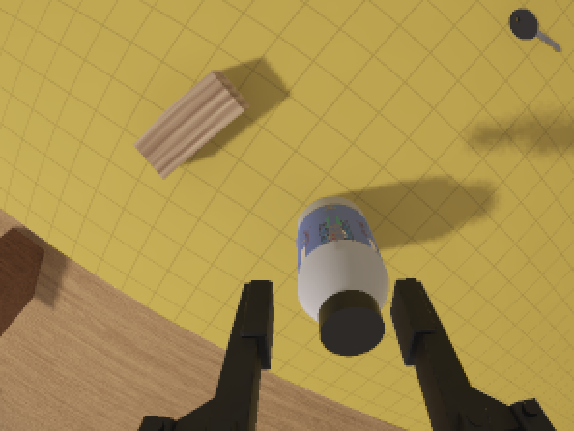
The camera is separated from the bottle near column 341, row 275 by 16.8 centimetres.
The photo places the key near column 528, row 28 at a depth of 18.8 centimetres.
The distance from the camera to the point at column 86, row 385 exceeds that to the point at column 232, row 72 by 136.6 centimetres.
